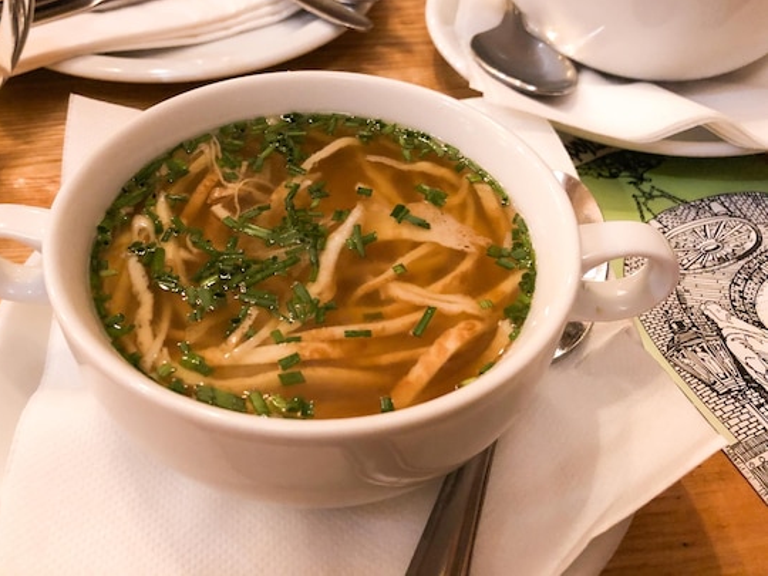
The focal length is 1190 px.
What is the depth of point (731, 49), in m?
0.332
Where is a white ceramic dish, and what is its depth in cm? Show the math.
Location: (460, 60)
Endpoints: (425, 6), (744, 154)
Apparent size = sqrt((744 - 425)^2 + (154 - 6)^2) = 352 px
Physical size: about 10.7 cm
Depth = focal length * physical size / apparent size = 1190 * 10.7 / 352 = 36.2 cm
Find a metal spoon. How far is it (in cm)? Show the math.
Location: (595, 273)
Endpoints: (575, 347), (582, 182)
Apparent size = sqrt((582 - 575)^2 + (347 - 182)^2) = 165 px
Physical size: about 4.0 cm
Depth = focal length * physical size / apparent size = 1190 * 4.0 / 165 = 28.8 cm
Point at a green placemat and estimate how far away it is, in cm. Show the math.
Location: (707, 282)
Endpoints: (664, 157), (767, 501)
Apparent size = sqrt((767 - 664)^2 + (501 - 157)^2) = 359 px
Physical size: about 8.9 cm
Depth = focal length * physical size / apparent size = 1190 * 8.9 / 359 = 29.5 cm
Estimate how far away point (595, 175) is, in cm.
32.9
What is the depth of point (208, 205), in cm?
27.0
